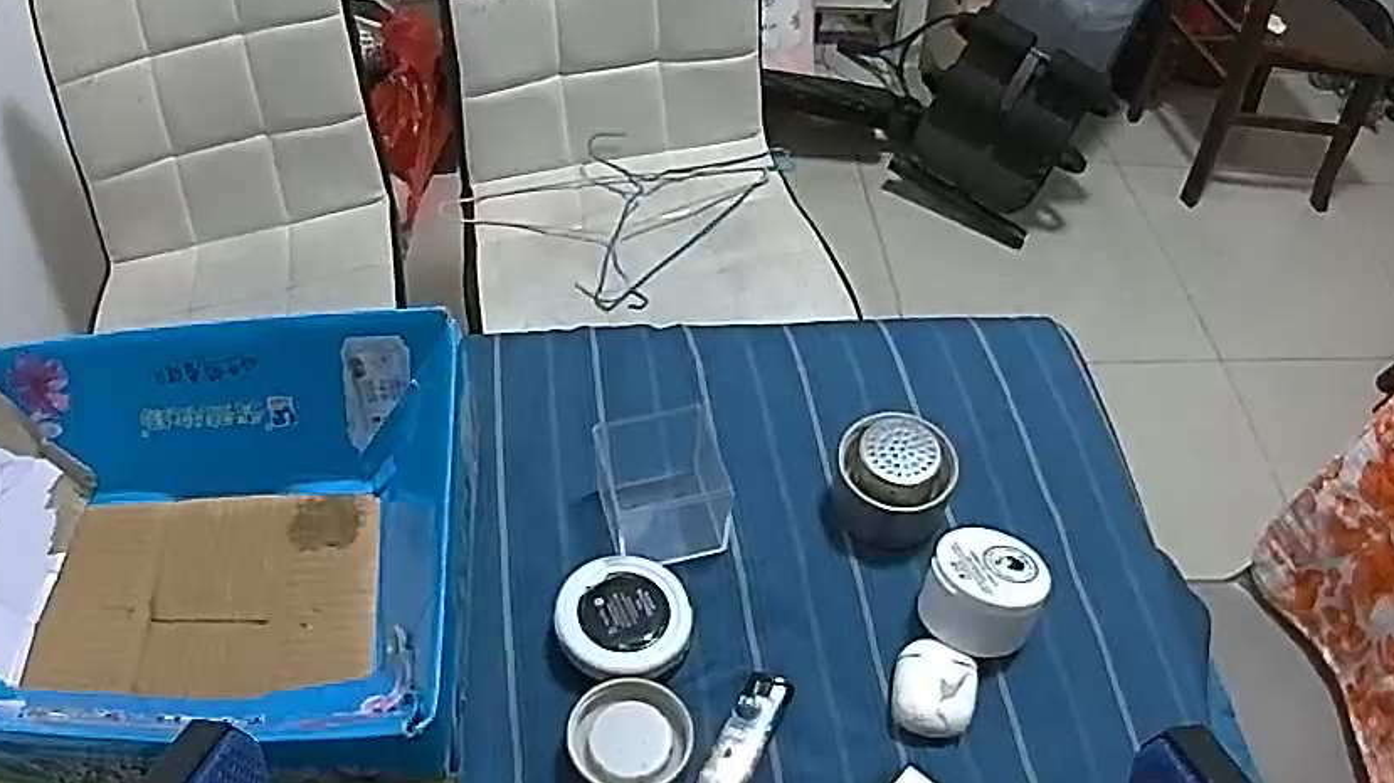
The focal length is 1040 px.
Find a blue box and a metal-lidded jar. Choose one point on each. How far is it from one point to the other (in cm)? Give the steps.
Blue box: pixel (268, 404), depth ≈ 57.1 cm
Metal-lidded jar: pixel (893, 464), depth ≈ 56.9 cm
Gap in the image plane ≈ 36.1 cm
Depth gap = 57.1 - 56.9 = 0.2 cm
Distance = sqrt(gap in the image plane^2 + depth gap^2) = sqrt(36.1^2 + 0.2^2) = 36.1 cm
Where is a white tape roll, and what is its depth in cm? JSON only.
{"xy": [987, 585], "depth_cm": 52.1}
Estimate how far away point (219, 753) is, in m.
0.10
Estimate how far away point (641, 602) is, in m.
0.54
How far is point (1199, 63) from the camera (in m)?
2.21
